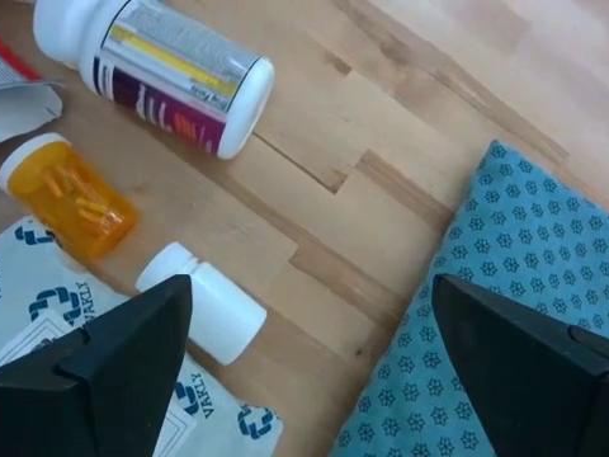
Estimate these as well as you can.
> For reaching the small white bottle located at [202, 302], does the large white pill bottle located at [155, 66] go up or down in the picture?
Down
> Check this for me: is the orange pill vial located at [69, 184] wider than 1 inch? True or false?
True
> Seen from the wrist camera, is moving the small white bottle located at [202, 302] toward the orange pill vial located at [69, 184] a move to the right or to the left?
Left
